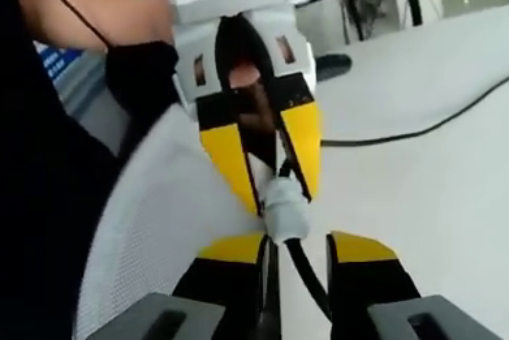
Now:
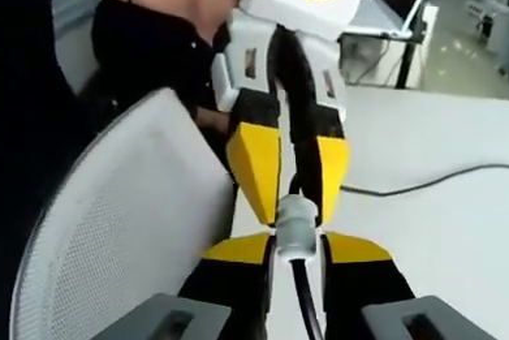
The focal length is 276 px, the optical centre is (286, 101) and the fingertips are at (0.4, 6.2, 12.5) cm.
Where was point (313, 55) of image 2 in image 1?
[264, 28]
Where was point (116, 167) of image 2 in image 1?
[145, 190]
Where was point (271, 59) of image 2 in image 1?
[219, 55]
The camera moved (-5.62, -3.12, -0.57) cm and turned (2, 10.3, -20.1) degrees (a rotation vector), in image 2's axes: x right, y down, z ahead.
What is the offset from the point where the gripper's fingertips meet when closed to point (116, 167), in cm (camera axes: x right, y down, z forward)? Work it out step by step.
In image 1: (145, 190)
Lens distortion: significant, but it mostly cancels in the depth
Corrected for the turn = (145, 190) rotated by (-2, -10.3, 20.1) degrees = (46, 142)
Disparity in x = 46 - 116 = -70 px
Pixels from centre = 46 - 286 = -240 px
Depth = (focal length * move right - pixels from centre * move ahead) / disparity = (276 * (-5.62) - (-240) * (-0.57)) / (-70) = (-1551.12 - 136.8) / (-70) = -1687.92 / (-70) = 24.1 cm
Right of the camera ~ -17.6 cm
Down from the camera ~ 6.8 cm
From the fingertips = (right, down, depth) - fingertips = (-17.6, 6.8, 24.1) - (0.4, 6.2, 12.5) = (-18.0, 0.6, 11.6) cm
Between the fingers? no
